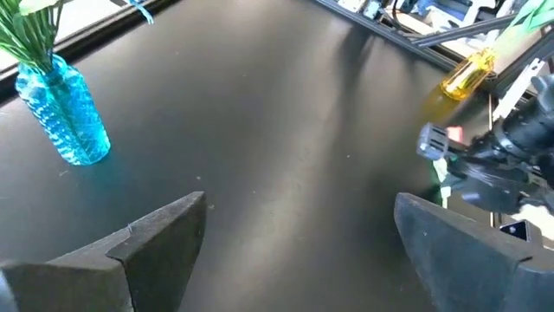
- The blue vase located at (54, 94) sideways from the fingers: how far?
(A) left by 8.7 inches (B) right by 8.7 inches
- (A)
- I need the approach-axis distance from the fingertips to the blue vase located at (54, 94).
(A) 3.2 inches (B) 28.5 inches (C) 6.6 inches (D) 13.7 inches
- (C)
